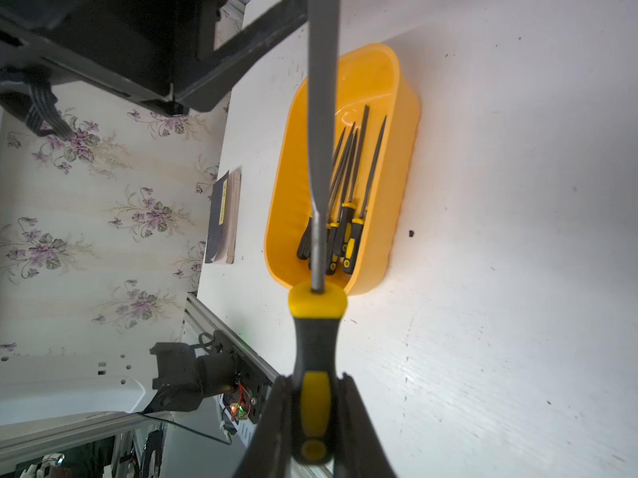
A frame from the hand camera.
Operator: What distance is there between the storage box at (400, 165) and the dark booklet at (219, 219)?
Robot: 16 in
Operator: camera to the storage box at (400, 165) distance pls
Robot: 10 in
Operator: Please tell me the depth of the surface at (444, 233) as seen from the camera.
Robot: 10 in
Operator: I'd like the distance from the camera to the surface at (32, 217).
Robot: 19 in
Operator: Depth to the dark booklet at (219, 219), please.
Robot: 22 in
Operator: At what distance from the camera does the surface at (509, 330) appear?
Robot: 8 in
